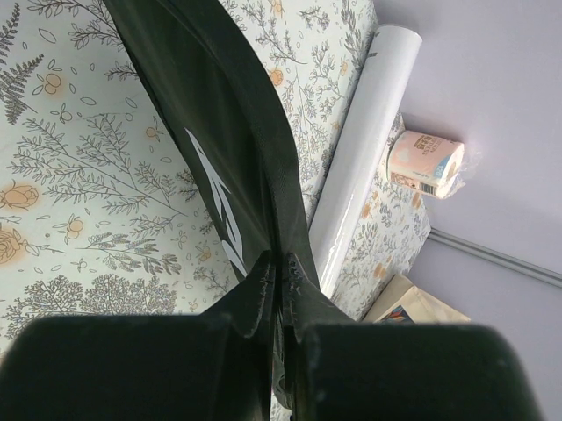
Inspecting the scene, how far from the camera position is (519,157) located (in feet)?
1.905

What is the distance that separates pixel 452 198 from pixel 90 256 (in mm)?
805

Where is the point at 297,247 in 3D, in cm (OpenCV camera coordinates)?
(0.6, 1.4, 13.9)

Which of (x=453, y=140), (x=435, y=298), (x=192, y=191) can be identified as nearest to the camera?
(x=192, y=191)

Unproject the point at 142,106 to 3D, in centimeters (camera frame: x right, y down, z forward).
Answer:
(-11.5, -8.8, 28.0)

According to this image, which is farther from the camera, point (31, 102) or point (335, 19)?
point (335, 19)

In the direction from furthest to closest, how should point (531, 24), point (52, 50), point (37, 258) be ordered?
point (531, 24) > point (37, 258) > point (52, 50)

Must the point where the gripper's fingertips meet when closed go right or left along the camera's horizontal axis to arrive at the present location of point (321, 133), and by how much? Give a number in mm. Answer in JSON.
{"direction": "right", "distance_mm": 57}

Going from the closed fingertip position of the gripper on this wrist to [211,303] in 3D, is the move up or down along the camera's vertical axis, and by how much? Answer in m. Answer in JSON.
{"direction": "down", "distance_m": 0.091}

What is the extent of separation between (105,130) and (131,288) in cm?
15.2

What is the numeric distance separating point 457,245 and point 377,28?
0.775m

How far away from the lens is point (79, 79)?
24.1cm

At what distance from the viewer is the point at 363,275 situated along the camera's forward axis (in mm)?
765

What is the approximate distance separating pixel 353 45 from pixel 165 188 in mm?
322

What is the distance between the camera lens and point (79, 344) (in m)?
0.032

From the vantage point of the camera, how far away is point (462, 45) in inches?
17.84

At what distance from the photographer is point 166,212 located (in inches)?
13.06

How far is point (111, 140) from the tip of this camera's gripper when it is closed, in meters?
0.197

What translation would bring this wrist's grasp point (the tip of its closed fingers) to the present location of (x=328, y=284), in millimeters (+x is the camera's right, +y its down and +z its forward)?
(71, 86, 360)

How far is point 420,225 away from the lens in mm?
953

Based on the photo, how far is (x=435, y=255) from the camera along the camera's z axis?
107.5 centimetres

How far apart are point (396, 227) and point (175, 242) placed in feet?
1.989

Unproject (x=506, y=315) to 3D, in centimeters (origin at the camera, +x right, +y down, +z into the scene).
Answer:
(60.8, 27.6, 91.9)

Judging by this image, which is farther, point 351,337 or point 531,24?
point 531,24

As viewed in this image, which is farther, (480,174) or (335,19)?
(480,174)

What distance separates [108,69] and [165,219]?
14.0cm

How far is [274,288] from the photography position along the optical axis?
104 mm
